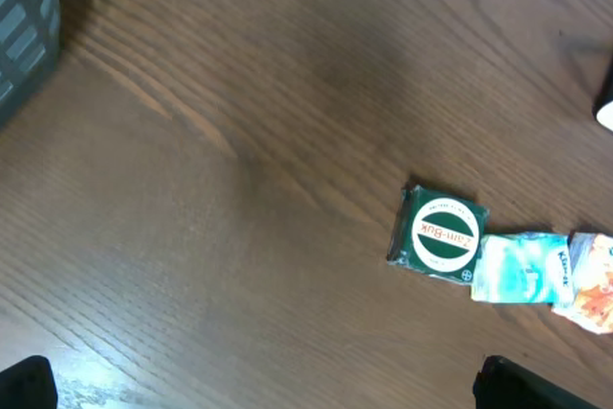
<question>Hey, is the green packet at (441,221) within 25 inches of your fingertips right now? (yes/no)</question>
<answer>Yes</answer>
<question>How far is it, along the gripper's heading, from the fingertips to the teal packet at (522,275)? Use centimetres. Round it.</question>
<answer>21 centimetres or so.</answer>
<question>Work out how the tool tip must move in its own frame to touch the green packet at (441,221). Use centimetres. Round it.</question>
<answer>The gripper should go 14 centimetres to the right, 7 centimetres down and 23 centimetres forward.</answer>
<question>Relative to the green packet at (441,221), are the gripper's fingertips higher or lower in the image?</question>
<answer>In the image, the gripper's fingertips appear lower than the green packet at (441,221).</answer>
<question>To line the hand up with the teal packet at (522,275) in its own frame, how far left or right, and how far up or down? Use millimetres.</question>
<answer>To center the teal packet at (522,275) on the tool axis, the gripper moves 200 millimetres to the right and 106 millimetres down.</answer>
